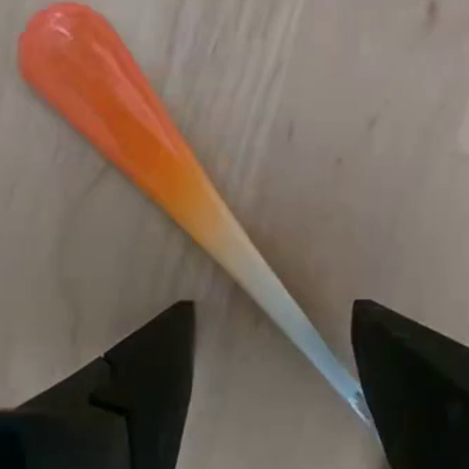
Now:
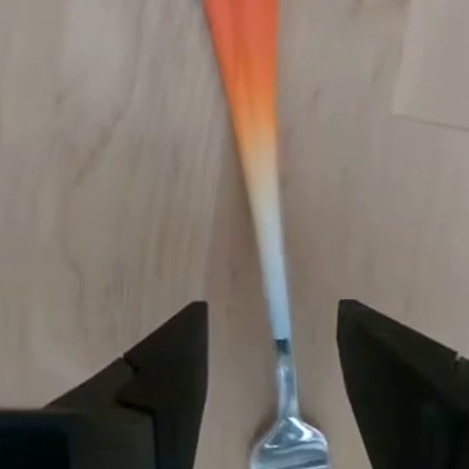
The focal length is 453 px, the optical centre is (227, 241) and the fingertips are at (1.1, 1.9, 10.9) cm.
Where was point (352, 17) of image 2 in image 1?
[425, 32]
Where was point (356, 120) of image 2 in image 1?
[415, 154]
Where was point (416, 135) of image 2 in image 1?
out of view
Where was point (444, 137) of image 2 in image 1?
out of view
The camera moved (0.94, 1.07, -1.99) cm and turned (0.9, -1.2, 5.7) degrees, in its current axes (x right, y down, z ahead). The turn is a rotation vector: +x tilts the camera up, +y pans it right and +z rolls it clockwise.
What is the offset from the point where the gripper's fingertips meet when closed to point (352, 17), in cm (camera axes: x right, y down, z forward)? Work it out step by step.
In image 1: (425, 32)
Lens distortion: small
With the camera's turn undone = (425, 32) rotated by (-0.9, 1.2, -5.7) degrees = (413, 20)
Disparity in x = 413 - 352 = 61 px
Pixels from centre = 413 - 227 = 186 px
Depth = (focal length * move right - pixels from centre * move ahead) / disparity = (453 * 0.94 - 186 * (-1.99)) / 61 = (425.82 - (-370.14)) / 61 = 795.96 / 61 = 13.0 cm
Right of the camera = (x - centre x) * depth / focal length = (352 - 227) * 13.0 / 453 = 3.6 cm
Down from the camera = (y - centre y) * depth / focal length = (17 - 241) * 13.0 / 453 = -6.4 cm
From the fingertips = (right, down, depth) - fingertips = (3.6, -6.4, 13.0) - (1.1, 1.9, 10.9) = (2.5, -8.3, 2.1) cm
Between the fingers? no
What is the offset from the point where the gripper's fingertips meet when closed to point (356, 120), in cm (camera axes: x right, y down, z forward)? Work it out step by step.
In image 1: (415, 154)
Lens distortion: small
With the camera's turn undone = (415, 154) rotated by (-0.9, 1.2, -5.7) degrees = (416, 142)
Disparity in x = 416 - 356 = 60 px
Pixels from centre = 416 - 227 = 189 px
Depth = (focal length * move right - pixels from centre * move ahead) / disparity = (453 * 0.94 - 189 * (-1.99)) / 60 = (425.82 - (-376.11)) / 60 = 801.93 / 60 = 13.4 cm
Right of the camera = (x - centre x) * depth / focal length = (356 - 227) * 13.4 / 453 = 3.8 cm
Down from the camera = (y - centre y) * depth / focal length = (120 - 241) * 13.4 / 453 = -3.6 cm
From the fingertips = (right, down, depth) - fingertips = (3.8, -3.6, 13.4) - (1.1, 1.9, 10.9) = (2.7, -5.5, 2.5) cm
Between the fingers? no
